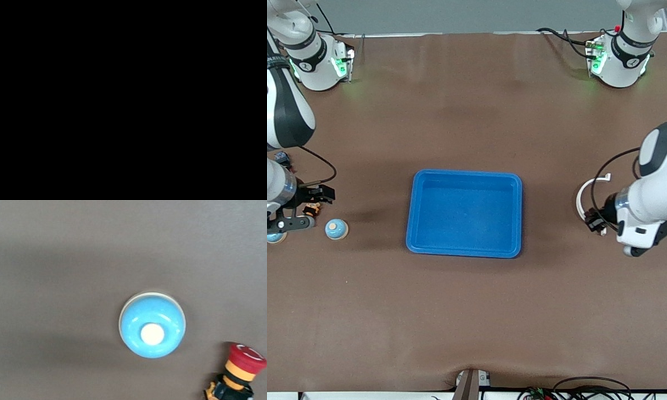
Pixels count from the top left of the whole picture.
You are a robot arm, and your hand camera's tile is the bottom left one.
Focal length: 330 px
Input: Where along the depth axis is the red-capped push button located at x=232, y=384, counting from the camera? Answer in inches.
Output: Maybe 12in.
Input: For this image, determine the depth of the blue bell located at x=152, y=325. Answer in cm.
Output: Estimated at 28cm.
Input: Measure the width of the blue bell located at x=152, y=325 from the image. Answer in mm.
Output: Looks like 60mm.
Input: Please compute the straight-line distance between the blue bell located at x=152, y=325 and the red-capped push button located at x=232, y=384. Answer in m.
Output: Roughly 0.10m in a straight line.
